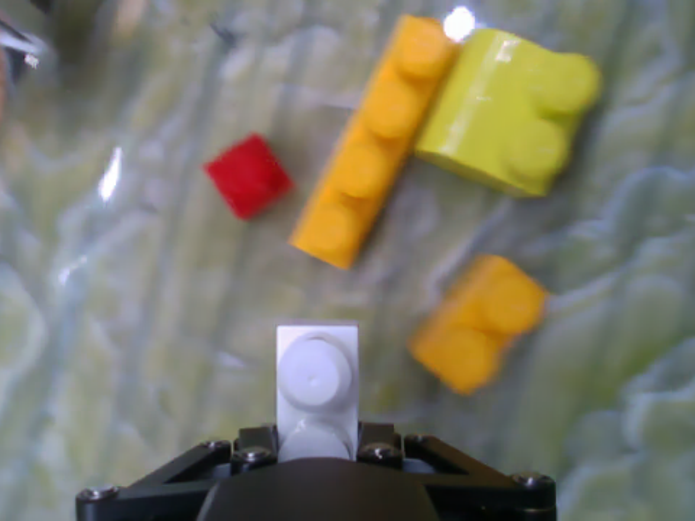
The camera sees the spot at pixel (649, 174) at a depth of 35.1 cm.
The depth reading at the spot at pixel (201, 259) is 34.3 cm.
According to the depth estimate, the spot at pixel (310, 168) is 34.3 cm from the camera.
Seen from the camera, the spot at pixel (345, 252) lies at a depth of 31.2 cm.
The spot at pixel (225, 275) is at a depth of 34.4 cm.
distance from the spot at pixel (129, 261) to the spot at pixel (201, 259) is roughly 3.8 cm
